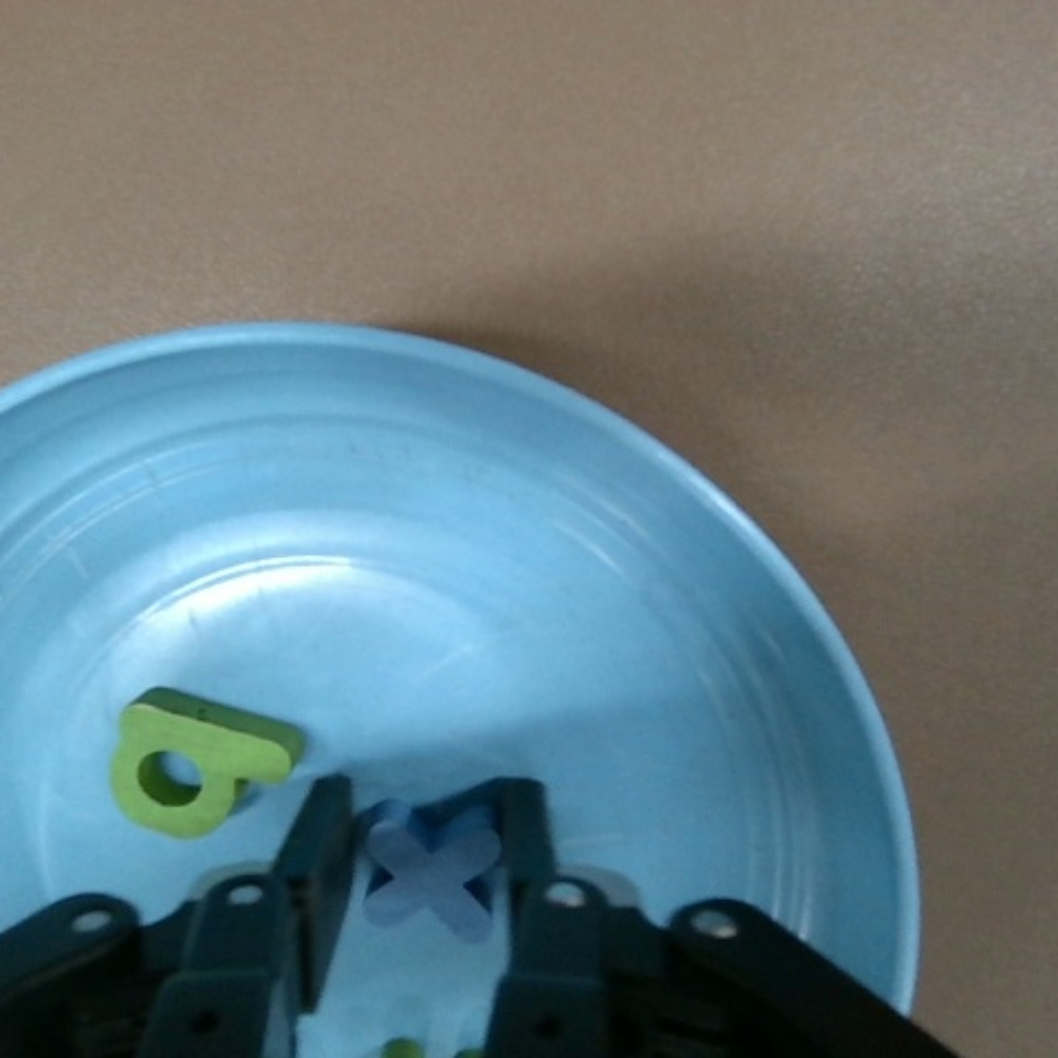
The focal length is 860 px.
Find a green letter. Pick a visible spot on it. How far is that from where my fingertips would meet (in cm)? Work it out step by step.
Where the fingertips would meet: pixel (425, 861), depth ≈ 16.4 cm
Green letter: pixel (190, 759), depth ≈ 15.5 cm
Forward = object depth - fingertip depth = 15.5 - 16.4 = -0.9 cm
Right of the fingertips ≈ -4.2 cm
Down from the fingertips ≈ -2.2 cm
Total distance = sqrt(forward^2 + right^2 + down^2) = sqrt((-0.9)^2 + (-4.2)^2 + (-2.2)^2) = 4.8 cm
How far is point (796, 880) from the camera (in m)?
0.149
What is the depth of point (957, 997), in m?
0.167
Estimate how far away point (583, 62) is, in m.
0.142
